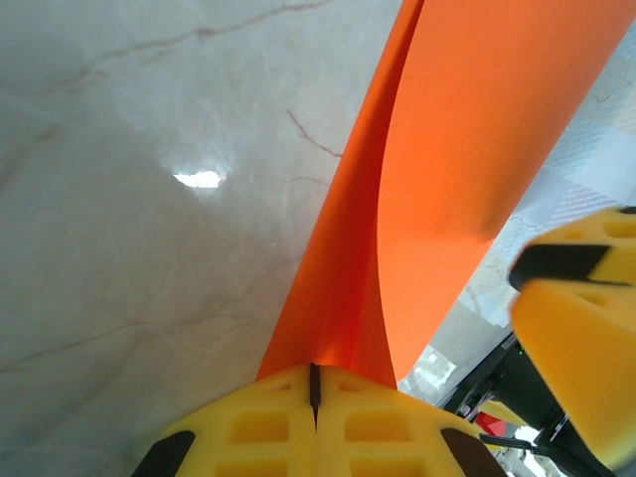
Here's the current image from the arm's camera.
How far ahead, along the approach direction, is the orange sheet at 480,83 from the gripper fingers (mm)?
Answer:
15 mm.
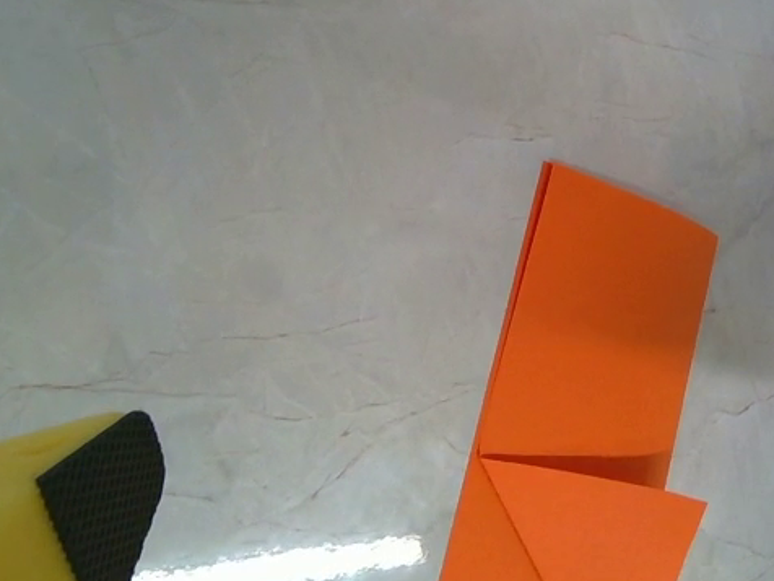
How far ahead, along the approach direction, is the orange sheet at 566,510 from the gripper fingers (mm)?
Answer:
92 mm.
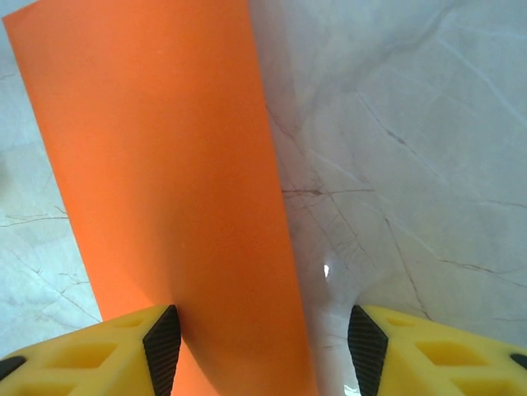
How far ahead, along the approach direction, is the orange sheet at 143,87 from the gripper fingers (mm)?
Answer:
29 mm.
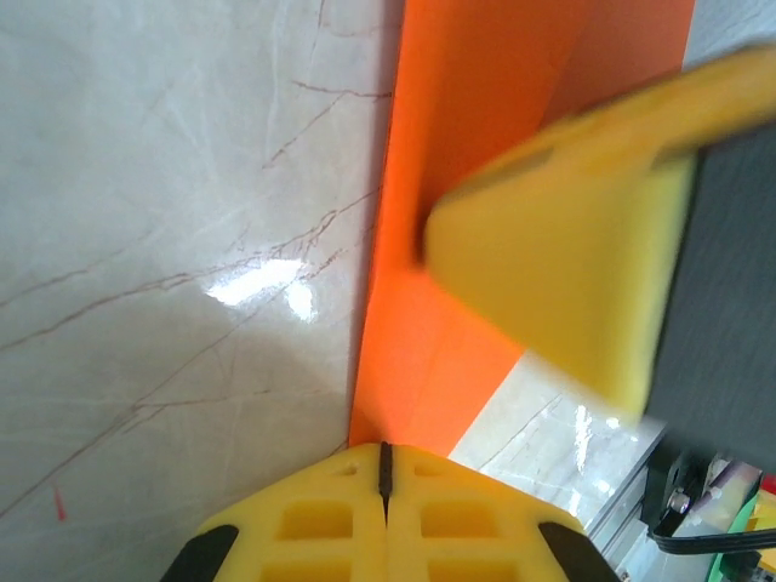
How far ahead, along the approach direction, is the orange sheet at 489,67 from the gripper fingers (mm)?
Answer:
23 mm.
